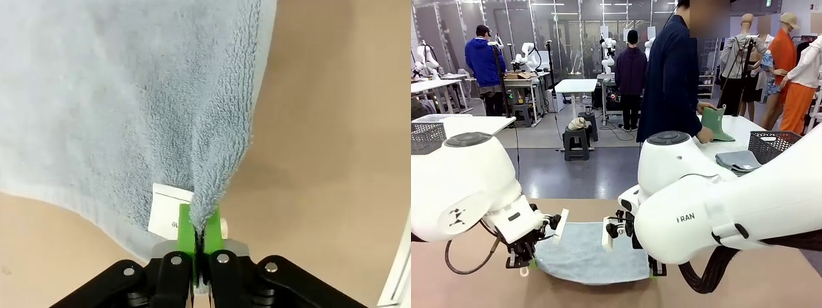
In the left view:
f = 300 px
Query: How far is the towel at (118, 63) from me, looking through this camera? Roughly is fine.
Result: I'd say 22 centimetres.
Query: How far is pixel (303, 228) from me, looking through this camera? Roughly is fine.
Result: I'd say 25 centimetres.
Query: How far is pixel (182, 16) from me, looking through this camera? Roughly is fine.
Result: I'd say 20 centimetres.
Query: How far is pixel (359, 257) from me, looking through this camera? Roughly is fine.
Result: I'd say 25 centimetres.
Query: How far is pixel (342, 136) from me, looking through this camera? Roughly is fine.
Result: I'd say 21 centimetres.
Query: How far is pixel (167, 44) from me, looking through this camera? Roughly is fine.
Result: I'd say 21 centimetres.
